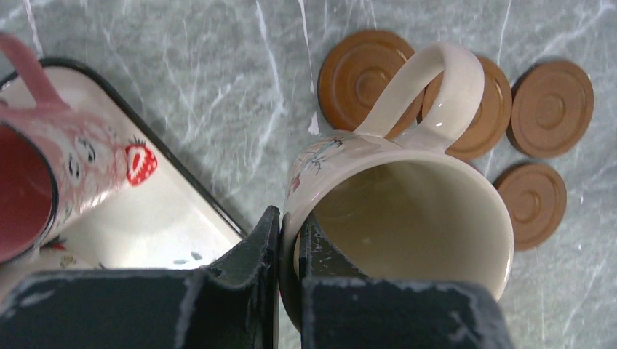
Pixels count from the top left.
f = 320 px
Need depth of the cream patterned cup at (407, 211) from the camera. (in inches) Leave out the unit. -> 7.2
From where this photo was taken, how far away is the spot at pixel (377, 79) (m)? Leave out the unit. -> 0.310
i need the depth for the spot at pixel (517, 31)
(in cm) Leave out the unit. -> 33.7
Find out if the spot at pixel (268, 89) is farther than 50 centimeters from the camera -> No
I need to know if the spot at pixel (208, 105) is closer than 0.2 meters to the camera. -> No
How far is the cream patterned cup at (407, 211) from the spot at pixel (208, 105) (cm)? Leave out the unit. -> 20.3
